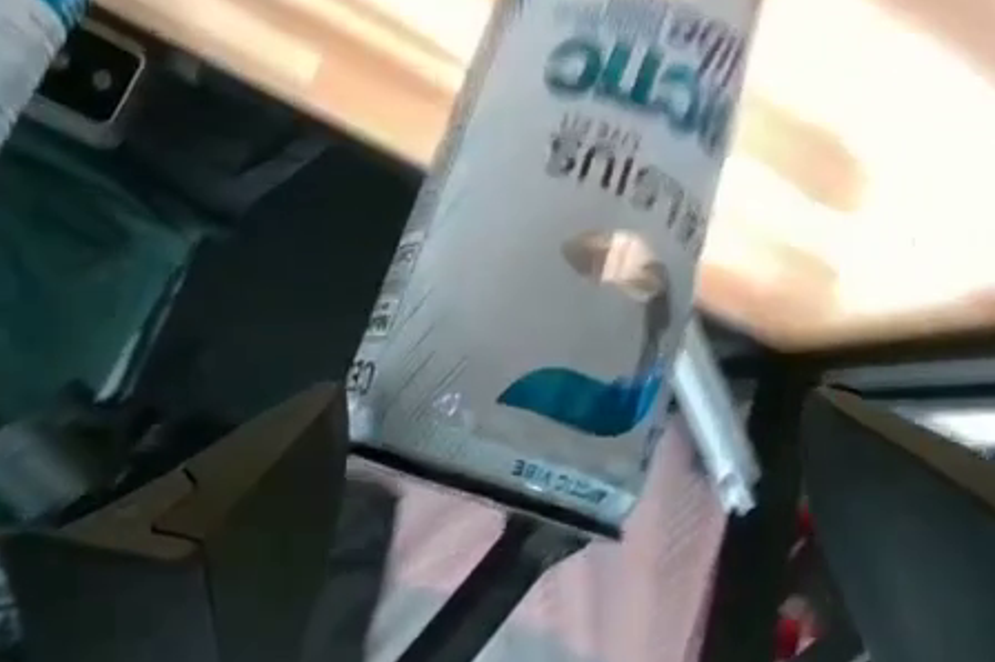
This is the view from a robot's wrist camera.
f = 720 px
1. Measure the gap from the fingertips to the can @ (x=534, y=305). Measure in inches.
0.8 inches
